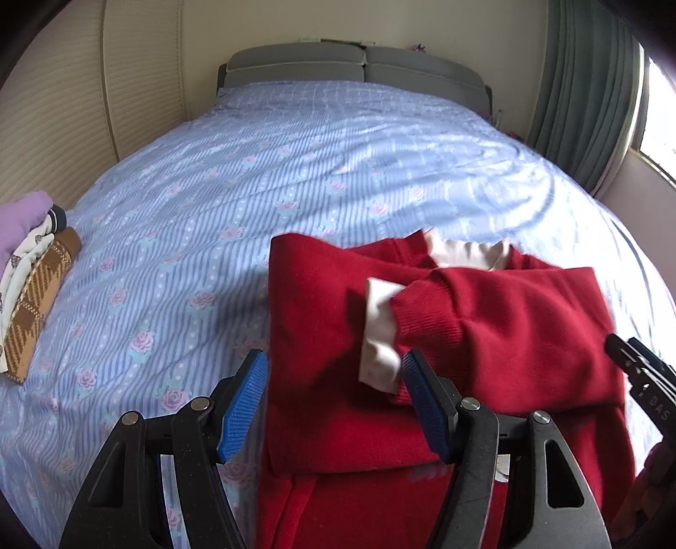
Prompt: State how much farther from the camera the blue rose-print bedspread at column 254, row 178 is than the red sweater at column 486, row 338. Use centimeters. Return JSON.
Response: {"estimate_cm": 19.9}

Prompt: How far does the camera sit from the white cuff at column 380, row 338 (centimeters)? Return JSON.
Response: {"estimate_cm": 14.1}

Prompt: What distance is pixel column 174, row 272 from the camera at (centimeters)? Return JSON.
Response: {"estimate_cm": 20.9}

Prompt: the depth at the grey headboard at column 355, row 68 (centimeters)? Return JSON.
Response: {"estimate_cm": 118.1}

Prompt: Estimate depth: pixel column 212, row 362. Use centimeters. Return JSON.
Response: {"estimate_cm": 16.3}

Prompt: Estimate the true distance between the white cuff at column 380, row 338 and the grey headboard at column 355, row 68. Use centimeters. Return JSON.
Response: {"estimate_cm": 173.4}

